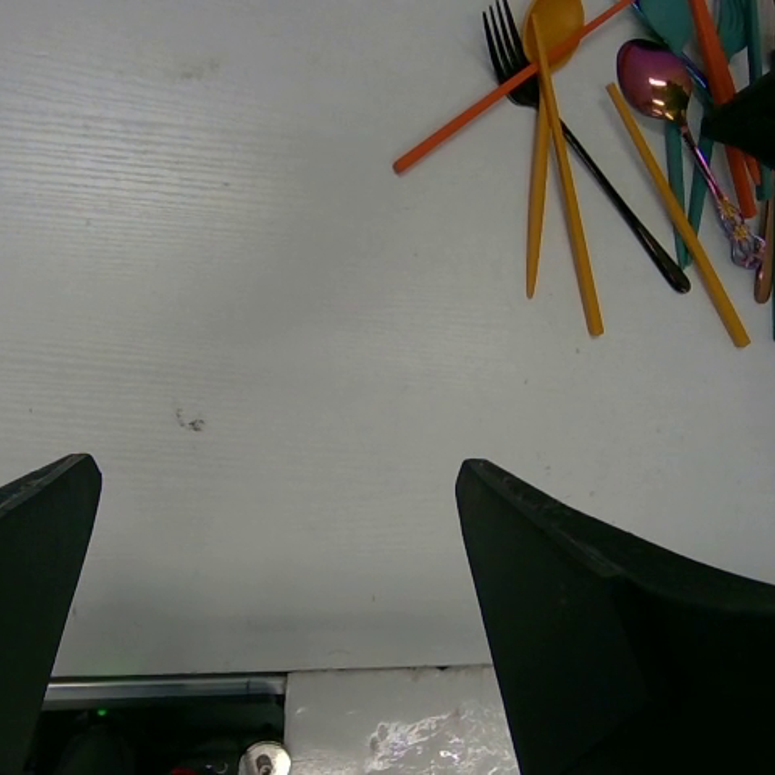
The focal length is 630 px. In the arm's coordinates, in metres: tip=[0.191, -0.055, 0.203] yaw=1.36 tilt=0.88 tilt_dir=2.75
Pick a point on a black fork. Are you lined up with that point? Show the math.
Black fork: pixel (502, 31)
Going straight down, the gripper lands at: (213, 419)
Error right in the picture ≈ 0.162 m
Error up in the picture ≈ 0.222 m
Picture right, in the arm's axes = (cos(yaw), sin(yaw)) = (cos(1.36), sin(1.36)) = (0.209, 0.978)
Picture up, in the arm's axes = (-sin(yaw), cos(yaw)) = (-0.978, 0.209)
Move = error right × picture right + error up × picture up = 0.162 × (0.209, 0.978) + 0.222 × (-0.978, 0.209) = (-0.183, 0.205) m
New position = tip + move = (0.191, -0.055) + (-0.183, 0.205) = (0.008, 0.150) m
Distance to move = √((-0.183)² + 0.205²) = 0.275 m
Lined up (within 0.02 m)? 0.275 ≥ 0.02, so no
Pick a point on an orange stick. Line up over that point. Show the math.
Orange stick: pixel (456, 125)
Going straight down, the gripper lands at: (213, 419)
Error right in the picture ≈ 0.133 m
Error up in the picture ≈ 0.166 m
Picture right, in the arm's axes = (cos(yaw), sin(yaw)) = (cos(1.36), sin(1.36)) = (0.209, 0.978)
Picture up, in the arm's axes = (-sin(yaw), cos(yaw)) = (-0.978, 0.209)
Move = error right × picture right + error up × picture up = 0.133 × (0.209, 0.978) + 0.166 × (-0.978, 0.209) = (-0.135, 0.165) m
New position = tip + move = (0.191, -0.055) + (-0.135, 0.165) = (0.056, 0.110) m
Distance to move = √((-0.135)² + 0.165²) = 0.213 m
Already lined up (within 0.02 m)? 0.213 ≥ 0.02, so no
